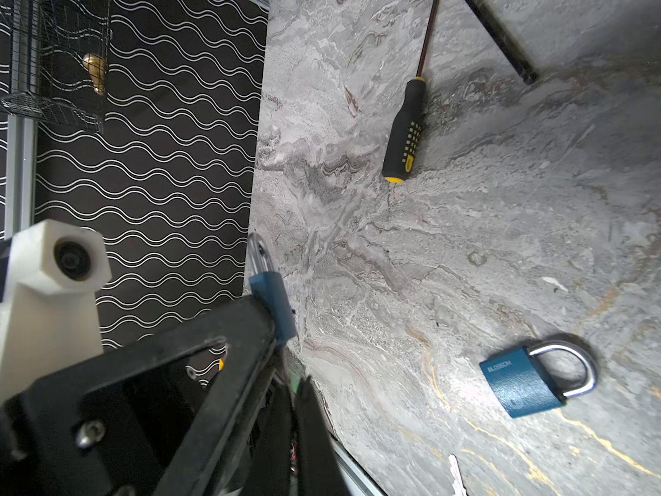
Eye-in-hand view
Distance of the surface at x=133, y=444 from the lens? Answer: It's 85 millimetres away.
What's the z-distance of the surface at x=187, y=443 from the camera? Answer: About 80 millimetres.
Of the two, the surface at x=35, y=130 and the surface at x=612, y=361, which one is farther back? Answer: The surface at x=35, y=130 is further away.
